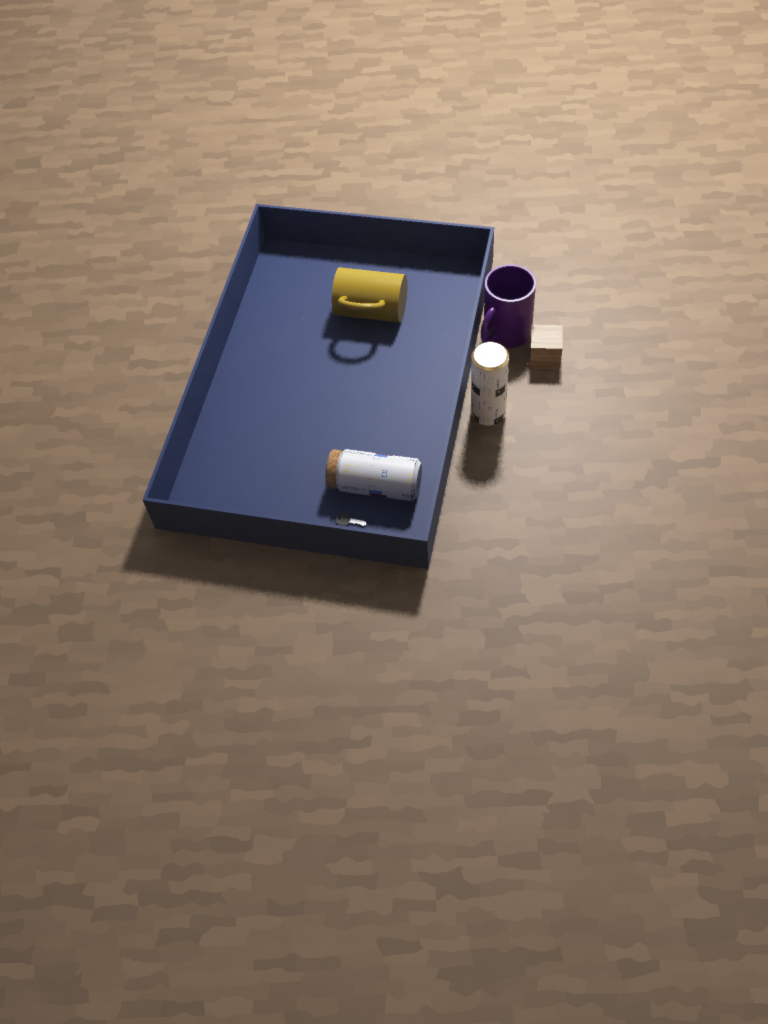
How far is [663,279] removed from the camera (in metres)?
1.776

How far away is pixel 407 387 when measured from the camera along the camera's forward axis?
5.516 feet

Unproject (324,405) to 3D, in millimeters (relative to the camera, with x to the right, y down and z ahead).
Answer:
(-91, -163, 1672)

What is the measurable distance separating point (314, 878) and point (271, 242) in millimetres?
1074

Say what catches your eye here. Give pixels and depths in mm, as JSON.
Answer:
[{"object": "jar", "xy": [374, 474], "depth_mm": 1528}]

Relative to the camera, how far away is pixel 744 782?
132.2 centimetres

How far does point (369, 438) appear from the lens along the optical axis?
163.2 centimetres

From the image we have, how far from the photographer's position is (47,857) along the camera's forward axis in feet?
4.337

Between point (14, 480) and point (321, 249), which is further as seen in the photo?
point (321, 249)

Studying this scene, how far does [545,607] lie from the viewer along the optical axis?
146.6 cm

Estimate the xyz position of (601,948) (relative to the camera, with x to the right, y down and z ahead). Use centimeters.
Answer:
(24.5, 49.2, 122.9)

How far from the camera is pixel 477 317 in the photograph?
1.693 meters

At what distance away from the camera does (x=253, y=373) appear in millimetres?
1715

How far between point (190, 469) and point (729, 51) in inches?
52.55

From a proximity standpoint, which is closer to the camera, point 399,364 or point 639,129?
point 399,364

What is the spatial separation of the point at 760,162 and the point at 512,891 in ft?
4.385

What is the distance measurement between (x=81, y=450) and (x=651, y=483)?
2.785ft

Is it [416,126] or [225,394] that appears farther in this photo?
[416,126]
